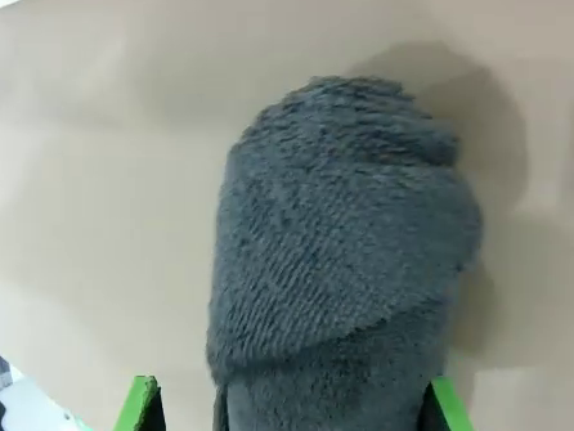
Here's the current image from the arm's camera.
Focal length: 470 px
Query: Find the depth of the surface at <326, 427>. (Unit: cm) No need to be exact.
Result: 12 centimeters
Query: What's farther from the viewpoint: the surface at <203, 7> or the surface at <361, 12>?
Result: the surface at <203, 7>
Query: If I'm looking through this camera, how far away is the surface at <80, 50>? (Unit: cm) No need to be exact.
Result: 25 centimeters
